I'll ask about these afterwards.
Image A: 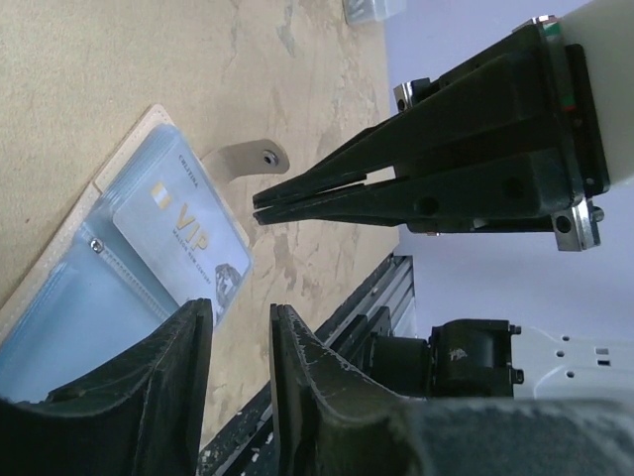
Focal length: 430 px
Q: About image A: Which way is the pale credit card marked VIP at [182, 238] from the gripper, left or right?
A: left
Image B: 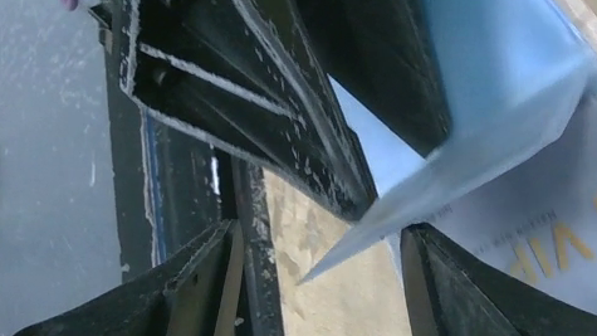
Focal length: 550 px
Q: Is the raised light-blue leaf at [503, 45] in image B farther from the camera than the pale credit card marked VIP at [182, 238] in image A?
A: Nope.
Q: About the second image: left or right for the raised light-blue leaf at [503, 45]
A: right
